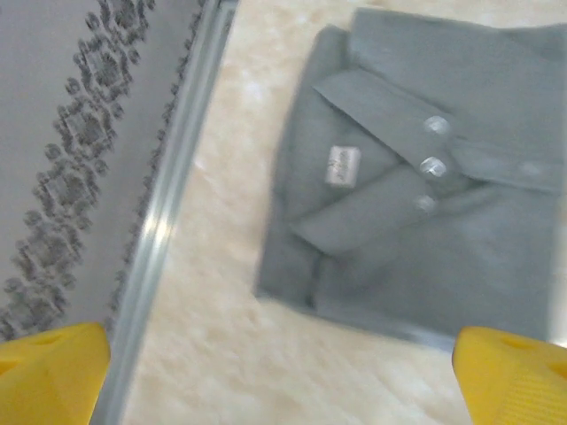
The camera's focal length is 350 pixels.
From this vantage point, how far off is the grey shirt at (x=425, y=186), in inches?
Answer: 11.2 inches.
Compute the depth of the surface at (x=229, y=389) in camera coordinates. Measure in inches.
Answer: 13.2 inches.
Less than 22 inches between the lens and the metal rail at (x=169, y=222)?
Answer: Yes.
